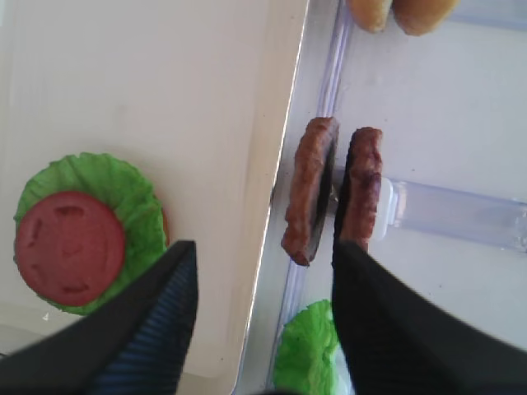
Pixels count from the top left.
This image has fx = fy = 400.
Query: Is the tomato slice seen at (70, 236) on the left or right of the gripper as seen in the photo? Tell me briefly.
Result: Hmm, left.
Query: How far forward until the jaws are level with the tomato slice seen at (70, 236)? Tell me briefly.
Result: Close to 0.154 m.
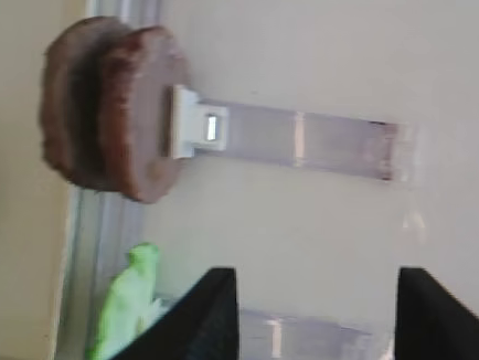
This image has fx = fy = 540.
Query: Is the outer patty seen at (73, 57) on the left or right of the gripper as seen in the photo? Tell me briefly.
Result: Hmm, left.
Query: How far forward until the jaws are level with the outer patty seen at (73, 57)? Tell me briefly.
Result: Close to 0.143 m.
